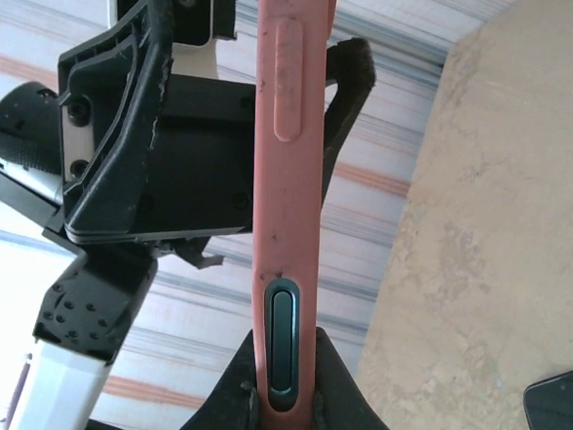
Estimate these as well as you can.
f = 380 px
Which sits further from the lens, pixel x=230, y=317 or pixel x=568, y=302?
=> Pixel x=230, y=317 is the more distant one.
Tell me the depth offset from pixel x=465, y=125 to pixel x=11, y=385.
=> Close to 11.3 centimetres.
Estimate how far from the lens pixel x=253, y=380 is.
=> The camera is 7.3 centimetres from pixel x=253, y=380.
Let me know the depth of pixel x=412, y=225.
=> Its depth is about 66.4 centimetres.
